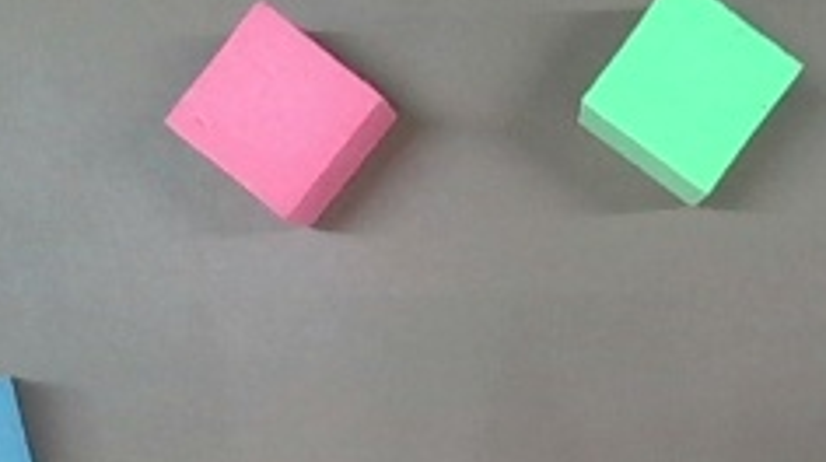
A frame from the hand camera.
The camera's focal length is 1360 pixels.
If this photo were flipped vertically, top to bottom, would the green block @ (694,82) be on the left or right side of the pink block @ (274,110)?
A. left B. right
B.
After img = np.flipud(img), which side of the pink block @ (274,110) is the green block @ (694,82) on, left or right?
A. left B. right
B.
